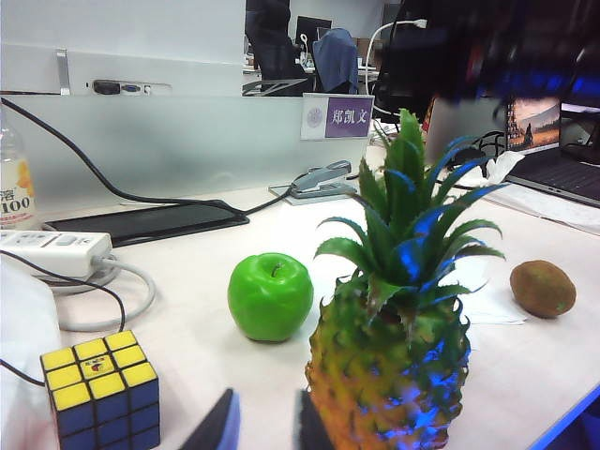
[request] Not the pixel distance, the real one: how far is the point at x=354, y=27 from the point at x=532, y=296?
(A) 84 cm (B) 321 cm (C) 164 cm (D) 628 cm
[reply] (D)
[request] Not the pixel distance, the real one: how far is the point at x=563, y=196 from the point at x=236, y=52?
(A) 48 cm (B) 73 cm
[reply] (B)
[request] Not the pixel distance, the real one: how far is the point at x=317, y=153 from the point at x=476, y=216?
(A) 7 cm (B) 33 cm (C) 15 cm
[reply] (B)
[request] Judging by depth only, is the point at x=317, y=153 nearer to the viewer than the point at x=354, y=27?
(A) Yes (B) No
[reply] (A)
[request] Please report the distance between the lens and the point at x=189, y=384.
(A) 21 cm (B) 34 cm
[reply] (B)
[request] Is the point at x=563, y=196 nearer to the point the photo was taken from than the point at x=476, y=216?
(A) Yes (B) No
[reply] (B)
